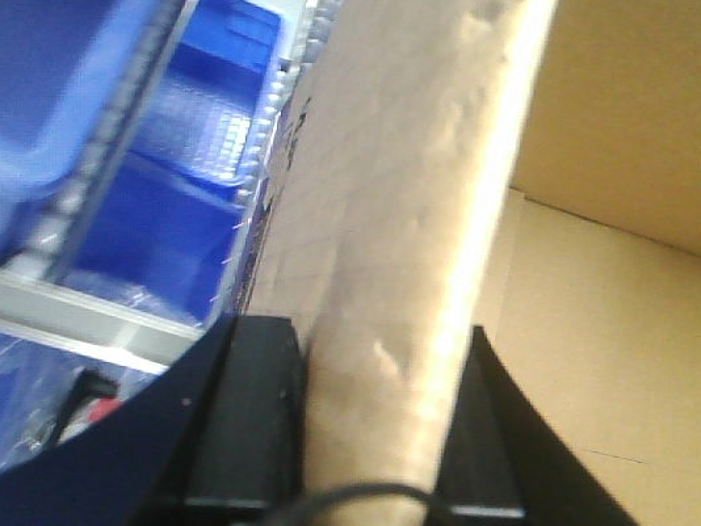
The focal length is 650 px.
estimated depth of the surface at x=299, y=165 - 20.5 centimeters
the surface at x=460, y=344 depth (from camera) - 7.6 centimeters
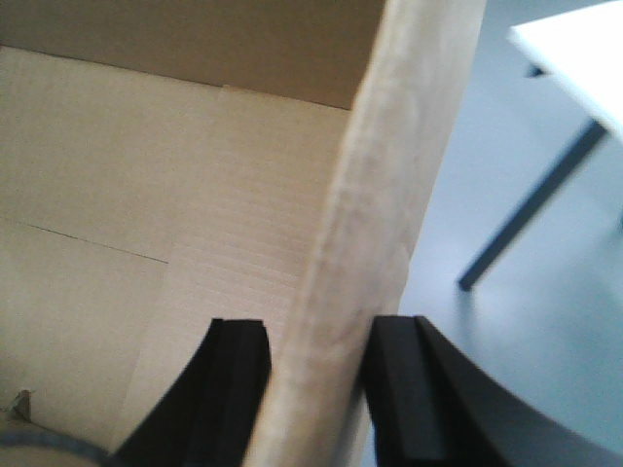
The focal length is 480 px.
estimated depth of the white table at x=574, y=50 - 85.5 centimeters
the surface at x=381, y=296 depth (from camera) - 11.6 centimeters
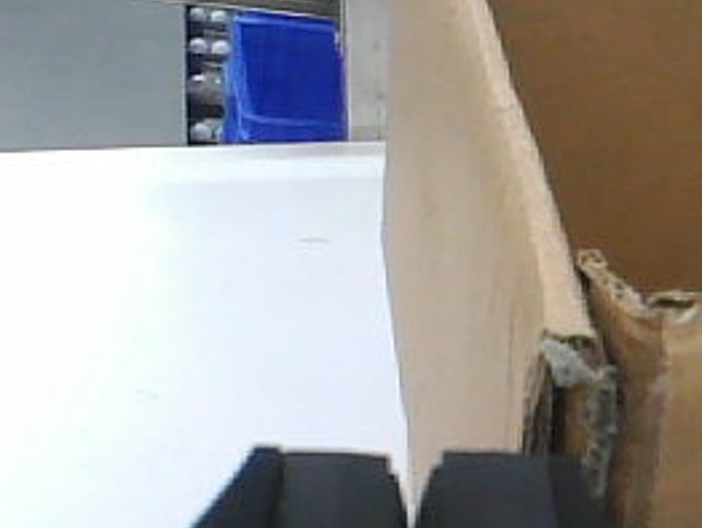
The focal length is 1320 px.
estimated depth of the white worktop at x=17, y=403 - 59.5 centimeters
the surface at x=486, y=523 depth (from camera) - 9.8 centimeters
